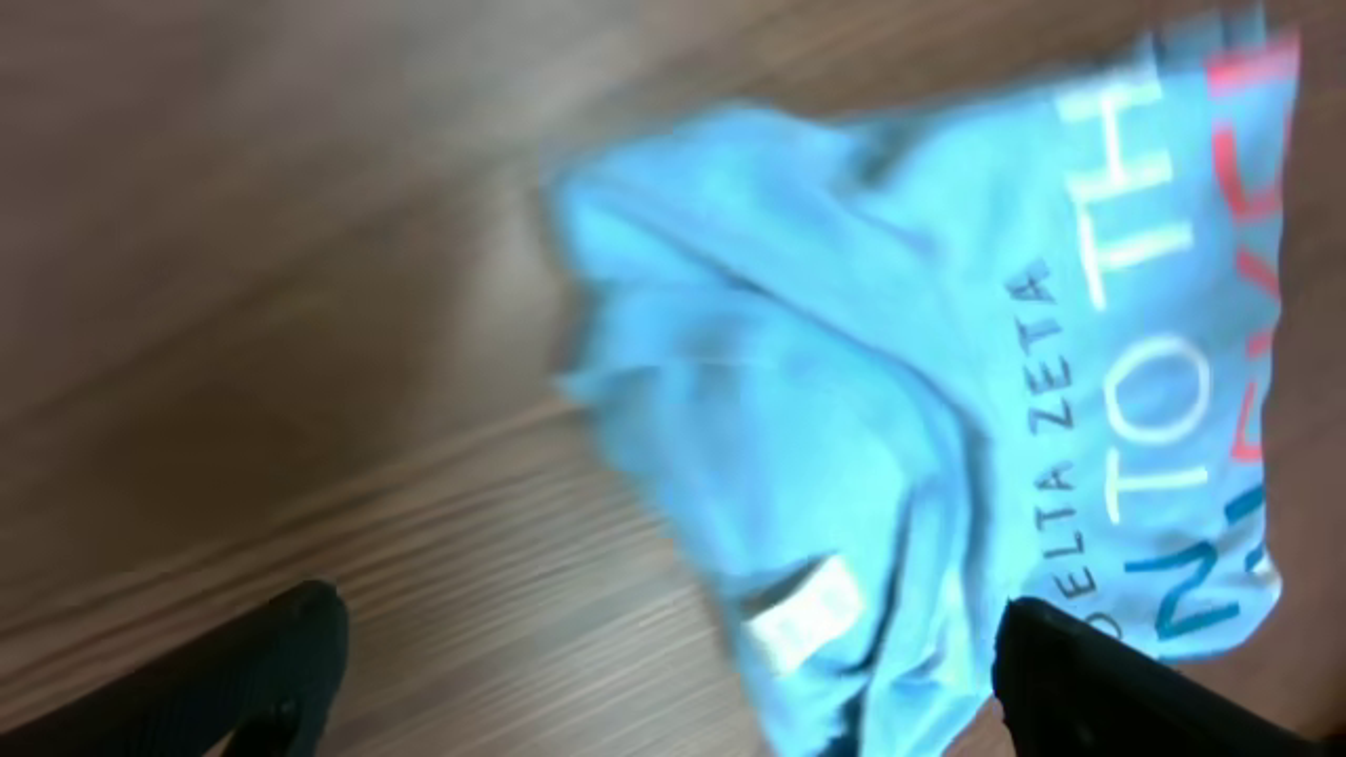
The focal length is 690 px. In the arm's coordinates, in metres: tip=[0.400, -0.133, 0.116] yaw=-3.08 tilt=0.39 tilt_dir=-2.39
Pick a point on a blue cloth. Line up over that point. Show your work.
Blue cloth: pixel (918, 377)
Spot straight below the gripper: (551, 407)
Offset right in the image ~ 0.106 m
Offset up in the image ~ 0.011 m
Image right, in the arm's axes = (cos(yaw), sin(yaw)) = (cos(-3.08), sin(-3.08)) = (-0.998, -0.062)
Image up, in the arm's axes = (-sin(yaw), cos(yaw)) = (0.062, -0.998)
Move = offset right * image right + offset up * image up = 0.106 * (-0.998, -0.062) + 0.011 * (0.062, -0.998) = (-0.105, -0.018) m
Target = tip + move = (0.400, -0.133) + (-0.105, -0.018) = (0.295, -0.151) m
Length of the move = sqrt((-0.105)**2 + (-0.018)**2) = 0.107 m
Lined up before the move (within 0.02 m)? 0.107 >= 0.02, so no
